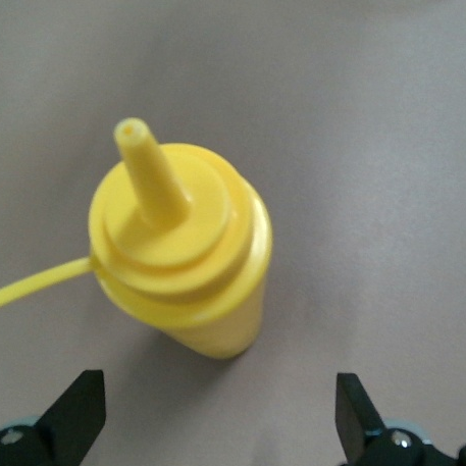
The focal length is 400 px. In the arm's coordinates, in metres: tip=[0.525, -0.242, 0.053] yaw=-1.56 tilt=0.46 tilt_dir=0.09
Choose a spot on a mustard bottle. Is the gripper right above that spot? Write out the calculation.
Mustard bottle: at (190, 263)
Where the gripper would land: (234, 381)
Error right in the picture ≈ 0.000 m
Error up in the picture ≈ 0.025 m
Picture right, in the arm's axes = (cos(yaw), sin(yaw)) = (cos(-1.56), sin(-1.56)) = (0.011, -1.000)
Picture up, in the arm's axes = (-sin(yaw), cos(yaw)) = (1.000, 0.011)
Move = error right × picture right + error up × picture up = 0.000 × (0.011, -1.000) + 0.025 × (1.000, 0.011) = (0.025, 0.000) m
Target = tip + move = (0.525, -0.242) + (0.025, 0.000) = (0.550, -0.242) m
Length of the move = √(0.025² + 0.000²) = 0.025 m
Lined up (within 0.02 m)? 0.025 ≥ 0.02, so no
